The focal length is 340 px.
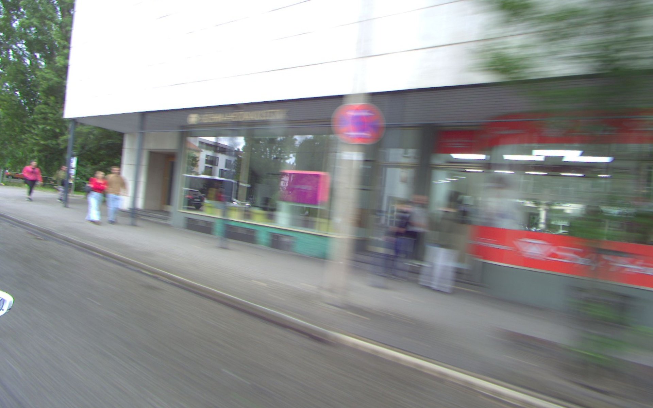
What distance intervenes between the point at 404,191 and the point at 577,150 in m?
4.76

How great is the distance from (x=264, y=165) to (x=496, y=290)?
10490mm

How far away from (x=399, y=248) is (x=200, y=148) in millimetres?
8896

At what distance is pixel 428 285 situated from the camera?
6.89 meters

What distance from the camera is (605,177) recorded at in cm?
358

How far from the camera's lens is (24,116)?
2405 centimetres

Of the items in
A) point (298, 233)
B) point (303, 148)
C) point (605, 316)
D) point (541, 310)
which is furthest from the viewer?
point (303, 148)

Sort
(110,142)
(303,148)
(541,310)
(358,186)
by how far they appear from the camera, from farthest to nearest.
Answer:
(110,142) → (358,186) → (303,148) → (541,310)

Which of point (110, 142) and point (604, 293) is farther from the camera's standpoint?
point (110, 142)

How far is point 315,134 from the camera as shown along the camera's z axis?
11.1 m

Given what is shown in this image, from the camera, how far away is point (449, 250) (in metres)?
6.60

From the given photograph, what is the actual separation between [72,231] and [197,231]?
3628mm

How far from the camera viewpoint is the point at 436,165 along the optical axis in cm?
851

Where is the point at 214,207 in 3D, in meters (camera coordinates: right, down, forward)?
(-4.83, -0.24, 14.34)

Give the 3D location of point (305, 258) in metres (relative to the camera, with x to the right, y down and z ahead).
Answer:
(-0.58, 1.16, 8.83)

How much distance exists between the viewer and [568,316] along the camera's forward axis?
6126mm

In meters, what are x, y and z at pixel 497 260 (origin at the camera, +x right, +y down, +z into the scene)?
(3.51, 0.94, 6.94)

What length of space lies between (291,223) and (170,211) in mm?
7053

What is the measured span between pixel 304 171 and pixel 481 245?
6.13 metres

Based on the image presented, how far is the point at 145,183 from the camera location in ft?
48.4

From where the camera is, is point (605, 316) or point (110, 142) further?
point (110, 142)

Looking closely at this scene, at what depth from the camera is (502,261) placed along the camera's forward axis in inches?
271

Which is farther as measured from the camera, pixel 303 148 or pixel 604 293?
pixel 303 148
